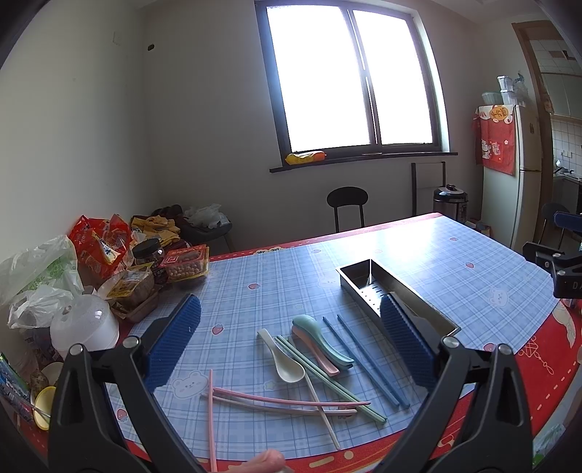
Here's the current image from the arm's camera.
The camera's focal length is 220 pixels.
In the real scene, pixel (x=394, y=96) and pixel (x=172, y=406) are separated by 2.05m, point to point.
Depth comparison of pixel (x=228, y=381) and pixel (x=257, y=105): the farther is pixel (x=257, y=105).
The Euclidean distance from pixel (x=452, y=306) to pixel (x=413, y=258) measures 0.21m.
